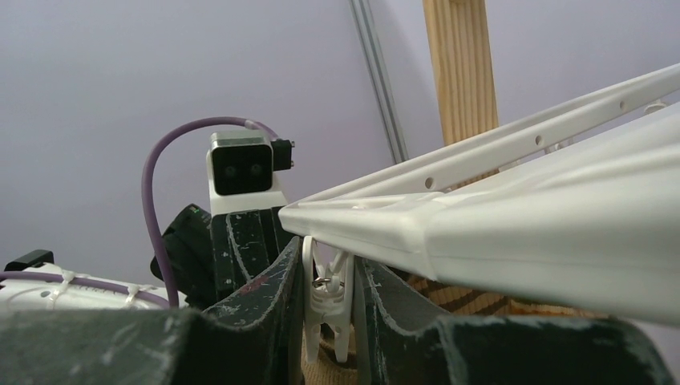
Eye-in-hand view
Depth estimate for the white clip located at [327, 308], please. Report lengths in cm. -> 12.5 cm.
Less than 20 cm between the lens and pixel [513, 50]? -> No.
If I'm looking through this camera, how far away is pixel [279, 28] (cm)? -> 72.4 cm.
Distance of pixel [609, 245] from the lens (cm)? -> 4.8 cm.
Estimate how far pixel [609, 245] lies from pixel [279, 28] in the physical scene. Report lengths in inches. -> 30.8 in.
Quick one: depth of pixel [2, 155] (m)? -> 0.612 m.
